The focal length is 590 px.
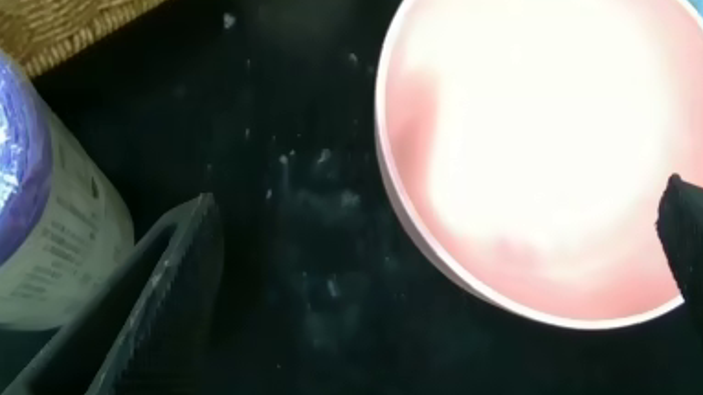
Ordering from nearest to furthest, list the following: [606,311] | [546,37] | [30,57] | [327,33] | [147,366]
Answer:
1. [147,366]
2. [606,311]
3. [30,57]
4. [546,37]
5. [327,33]

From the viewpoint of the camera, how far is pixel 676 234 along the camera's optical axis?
10.9 centimetres

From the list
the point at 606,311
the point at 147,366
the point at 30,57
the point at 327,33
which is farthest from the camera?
the point at 327,33

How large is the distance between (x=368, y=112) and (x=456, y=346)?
0.110 meters

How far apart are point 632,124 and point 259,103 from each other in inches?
6.45

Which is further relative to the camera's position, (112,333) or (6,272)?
(6,272)

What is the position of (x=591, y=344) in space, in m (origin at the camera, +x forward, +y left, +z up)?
(0.263, -0.111, -0.068)

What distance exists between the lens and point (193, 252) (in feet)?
0.341

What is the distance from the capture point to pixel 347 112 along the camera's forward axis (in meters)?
0.269

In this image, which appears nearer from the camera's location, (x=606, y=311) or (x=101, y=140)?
(x=606, y=311)

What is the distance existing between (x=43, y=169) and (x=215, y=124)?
126 mm

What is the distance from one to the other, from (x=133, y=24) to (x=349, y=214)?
12.2 centimetres

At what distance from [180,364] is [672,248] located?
0.304 feet

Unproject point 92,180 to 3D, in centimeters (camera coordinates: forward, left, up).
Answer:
(17.9, 7.5, 0.5)

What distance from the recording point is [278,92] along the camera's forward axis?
0.870 ft

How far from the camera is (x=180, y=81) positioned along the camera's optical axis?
0.259 m

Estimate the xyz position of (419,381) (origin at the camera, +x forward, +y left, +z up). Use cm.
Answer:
(24.5, -2.9, -7.7)

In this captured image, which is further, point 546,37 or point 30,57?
point 546,37

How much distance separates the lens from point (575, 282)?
0.244m

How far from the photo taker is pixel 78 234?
0.164 m

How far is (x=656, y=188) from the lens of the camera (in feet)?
0.807

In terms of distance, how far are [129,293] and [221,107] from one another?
0.177 m

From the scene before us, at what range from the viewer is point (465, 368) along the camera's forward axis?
9.84 inches
